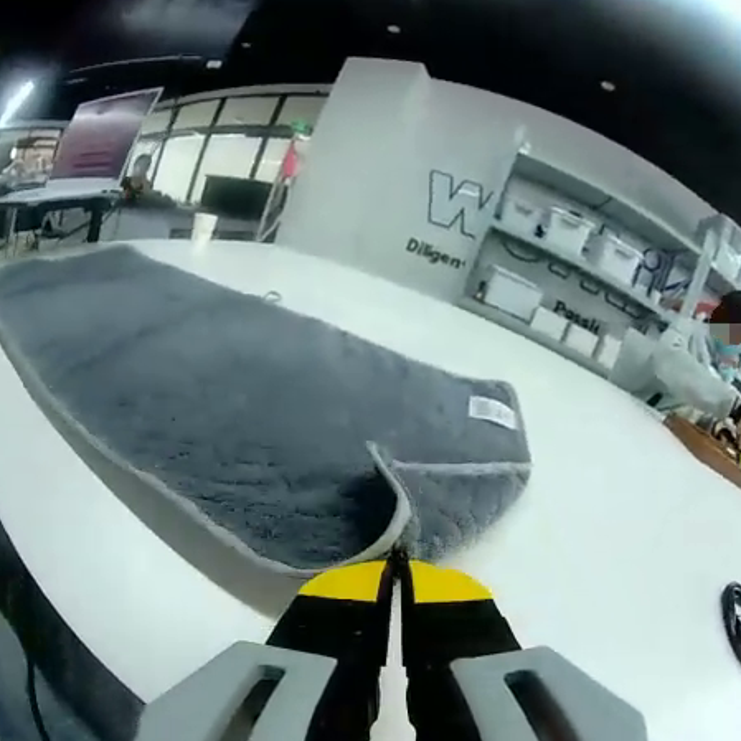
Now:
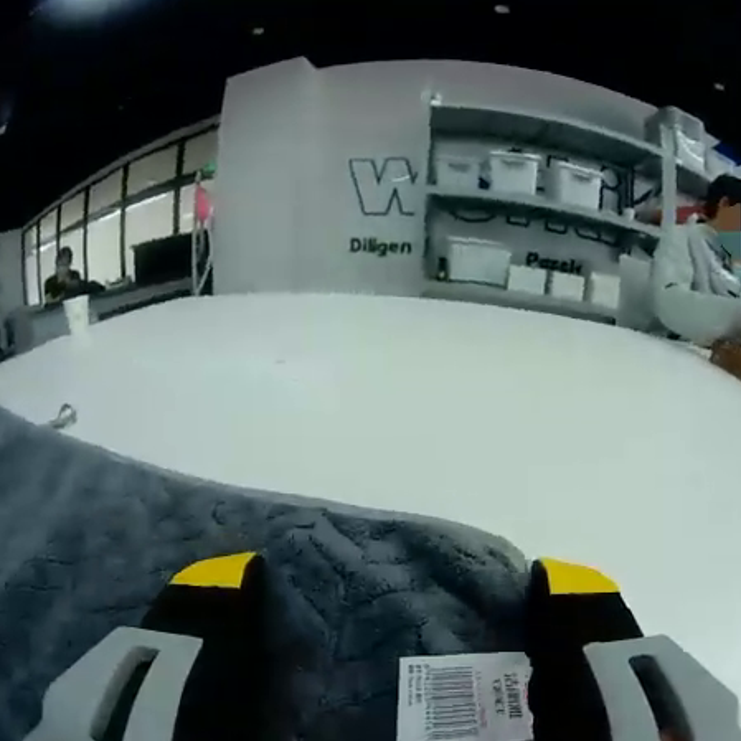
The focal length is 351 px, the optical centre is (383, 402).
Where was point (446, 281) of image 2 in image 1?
[480, 302]
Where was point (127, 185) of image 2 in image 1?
[219, 117]
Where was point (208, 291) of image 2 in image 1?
[271, 241]
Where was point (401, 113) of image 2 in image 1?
[489, 145]
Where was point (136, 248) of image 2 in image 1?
[209, 178]
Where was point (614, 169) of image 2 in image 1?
[658, 253]
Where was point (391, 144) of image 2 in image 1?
[472, 169]
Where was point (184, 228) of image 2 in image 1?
[260, 176]
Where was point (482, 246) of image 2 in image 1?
[520, 283]
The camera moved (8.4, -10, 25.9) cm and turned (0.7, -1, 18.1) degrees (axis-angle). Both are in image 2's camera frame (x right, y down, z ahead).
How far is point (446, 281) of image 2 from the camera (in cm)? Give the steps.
In image 1: (480, 302)
Lens distortion: small
Corrected for the turn = (480, 302) rotated by (-0.7, 1, -18.1) degrees = (451, 280)
Parallax in x = 451 − 446 = 5 px, too small to triangulate
Estimated depth ≈ 195.9 cm
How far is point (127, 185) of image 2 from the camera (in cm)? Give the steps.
In image 1: (219, 117)
Lens distortion: too large to triangulate
Estimated depth ≈ 270.7 cm
